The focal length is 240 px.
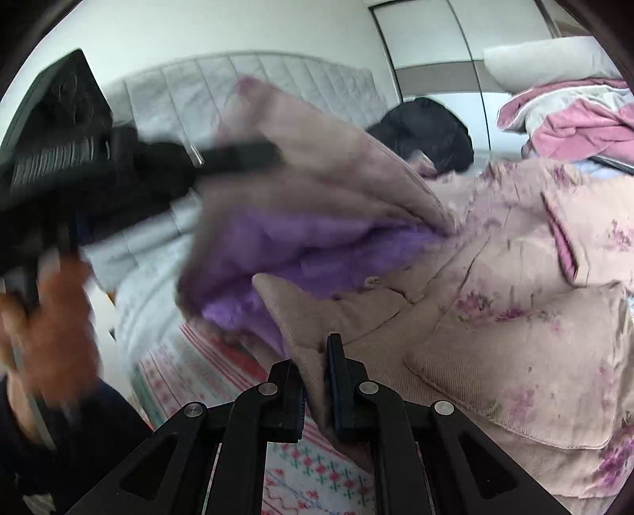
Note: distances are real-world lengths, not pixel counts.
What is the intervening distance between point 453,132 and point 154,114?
3.054 ft

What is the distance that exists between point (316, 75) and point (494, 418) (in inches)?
56.20

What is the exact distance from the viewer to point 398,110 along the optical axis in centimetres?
57.1

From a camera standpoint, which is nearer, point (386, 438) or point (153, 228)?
point (386, 438)

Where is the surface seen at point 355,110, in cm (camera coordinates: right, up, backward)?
(21.8, 94.0, -116.7)

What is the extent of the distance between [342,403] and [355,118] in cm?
143.4

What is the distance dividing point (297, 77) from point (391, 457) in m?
1.300

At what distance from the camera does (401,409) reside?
0.062m

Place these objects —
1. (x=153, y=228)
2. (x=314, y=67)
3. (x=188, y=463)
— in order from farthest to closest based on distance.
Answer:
(x=314, y=67)
(x=153, y=228)
(x=188, y=463)

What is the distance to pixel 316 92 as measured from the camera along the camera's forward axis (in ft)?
3.163

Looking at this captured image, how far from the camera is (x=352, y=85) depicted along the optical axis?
1168 mm

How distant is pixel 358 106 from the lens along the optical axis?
119.1 cm

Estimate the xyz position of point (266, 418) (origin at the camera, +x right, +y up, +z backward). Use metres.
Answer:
(-0.016, -0.046, -0.066)

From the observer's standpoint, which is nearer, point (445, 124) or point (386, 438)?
point (386, 438)

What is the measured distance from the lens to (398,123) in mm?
573

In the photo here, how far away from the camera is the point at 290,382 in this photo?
0.280ft

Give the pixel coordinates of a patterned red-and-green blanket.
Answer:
(309, 471)

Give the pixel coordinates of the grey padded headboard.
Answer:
(277,82)

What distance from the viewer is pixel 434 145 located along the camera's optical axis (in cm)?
56.6
